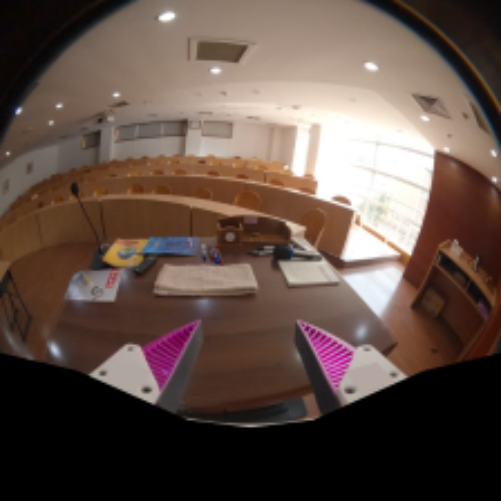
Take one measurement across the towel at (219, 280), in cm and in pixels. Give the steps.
Actual size ~ 37.6 cm
Endpoints: (157, 280), (256, 280)
Size in the image = 256 - 157 = 99 px
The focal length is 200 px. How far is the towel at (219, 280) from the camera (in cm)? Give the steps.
Depth = focal length * actual size / size in the image = 200 * 37.6 / 99 = 76.0 cm
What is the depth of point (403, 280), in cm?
271.9
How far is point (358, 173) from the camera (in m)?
4.538
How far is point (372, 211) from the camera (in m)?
4.318
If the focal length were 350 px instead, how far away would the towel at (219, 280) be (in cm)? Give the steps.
Depth = focal length * actual size / size in the image = 350 * 37.6 / 99 = 132.9 cm
